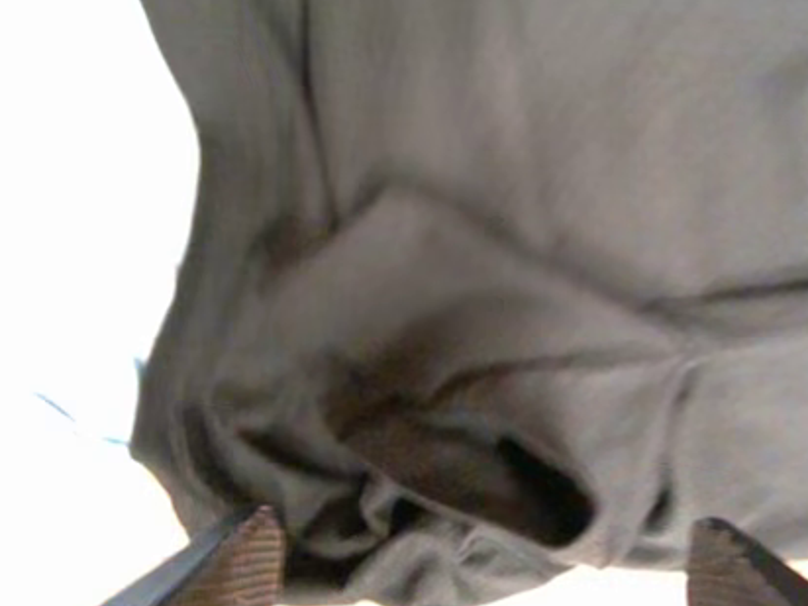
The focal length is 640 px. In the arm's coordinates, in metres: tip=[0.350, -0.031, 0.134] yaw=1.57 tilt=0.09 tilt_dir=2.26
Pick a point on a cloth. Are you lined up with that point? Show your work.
Cloth: pixel (681, 157)
Where the gripper would land: (458, 255)
Gap right in the picture ≈ 0.076 m
Gap up in the picture ≈ 0.034 m
Picture right, in the arm's axes = (cos(yaw), sin(yaw)) = (cos(1.57), sin(1.57)) = (0.001, 1.000)
Picture up, in the arm's axes = (-sin(yaw), cos(yaw)) = (-1.000, 0.001)
Move = gap right * picture right + gap up * picture up = 0.076 * (0.001, 1.000) + 0.034 * (-1.000, 0.001) = (-0.034, 0.076) m
Goal = tip + move = (0.350, -0.031) + (-0.034, 0.076) = (0.316, 0.045) m
Distance to move = sqrt((-0.034)^2 + 0.076^2) = 0.083 m
Lined up (within 0.02 m)? 0.083 >= 0.02, so no
